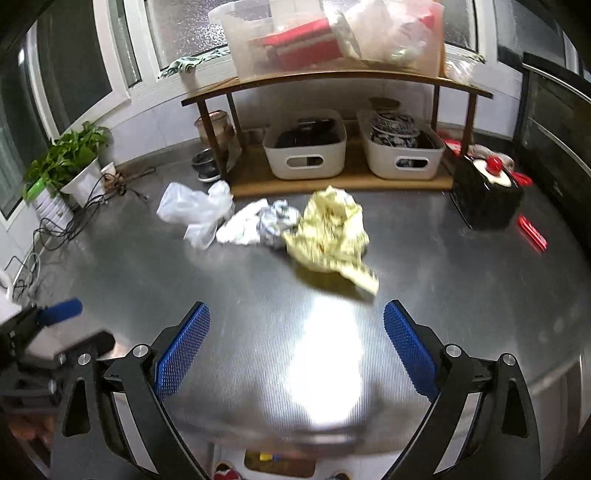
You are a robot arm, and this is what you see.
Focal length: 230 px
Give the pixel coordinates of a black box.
(484, 199)
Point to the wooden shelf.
(332, 74)
